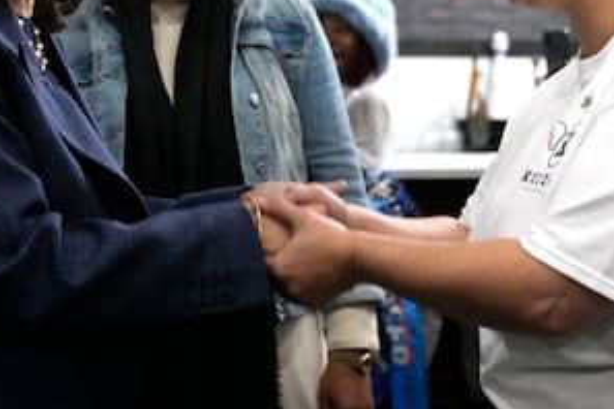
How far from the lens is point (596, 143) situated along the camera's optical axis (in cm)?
134

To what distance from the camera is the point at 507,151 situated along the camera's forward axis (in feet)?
5.42

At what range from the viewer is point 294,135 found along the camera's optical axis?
211cm

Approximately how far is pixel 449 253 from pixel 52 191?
0.46m

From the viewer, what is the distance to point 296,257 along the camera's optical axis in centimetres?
143

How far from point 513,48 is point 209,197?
15.2 feet

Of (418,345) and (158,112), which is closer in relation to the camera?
(158,112)

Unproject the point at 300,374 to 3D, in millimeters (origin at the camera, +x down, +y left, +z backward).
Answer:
(288, 11, -2057)

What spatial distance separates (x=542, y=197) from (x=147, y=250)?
48 cm

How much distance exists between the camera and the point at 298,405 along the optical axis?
205 cm

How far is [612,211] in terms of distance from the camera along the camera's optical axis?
51.0 inches

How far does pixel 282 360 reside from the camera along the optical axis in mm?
2053

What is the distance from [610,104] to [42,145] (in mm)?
635

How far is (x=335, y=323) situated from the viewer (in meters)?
2.07

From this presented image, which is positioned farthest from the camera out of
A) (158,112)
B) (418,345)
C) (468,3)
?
(468,3)

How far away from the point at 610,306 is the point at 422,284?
0.69ft

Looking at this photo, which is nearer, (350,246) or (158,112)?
(350,246)

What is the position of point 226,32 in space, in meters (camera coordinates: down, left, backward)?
(-0.30, 0.14, -2.08)

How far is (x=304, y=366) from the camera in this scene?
2065 mm

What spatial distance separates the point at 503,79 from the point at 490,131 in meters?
0.38

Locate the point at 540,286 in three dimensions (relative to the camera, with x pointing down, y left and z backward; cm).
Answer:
(9, -25, -133)

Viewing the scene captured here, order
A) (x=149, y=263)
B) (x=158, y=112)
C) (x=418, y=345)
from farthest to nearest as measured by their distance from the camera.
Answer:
1. (x=418, y=345)
2. (x=158, y=112)
3. (x=149, y=263)

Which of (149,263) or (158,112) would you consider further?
(158,112)
